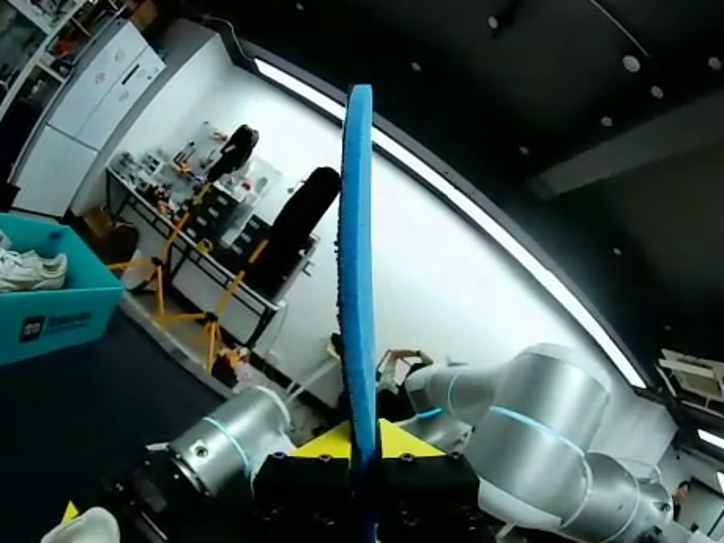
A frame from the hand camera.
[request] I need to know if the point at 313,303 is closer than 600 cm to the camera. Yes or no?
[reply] yes
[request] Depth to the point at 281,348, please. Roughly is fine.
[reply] 311 cm
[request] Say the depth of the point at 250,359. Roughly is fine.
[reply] 307 cm
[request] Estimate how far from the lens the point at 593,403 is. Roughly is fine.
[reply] 24 cm
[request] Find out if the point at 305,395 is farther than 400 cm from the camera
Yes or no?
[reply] no
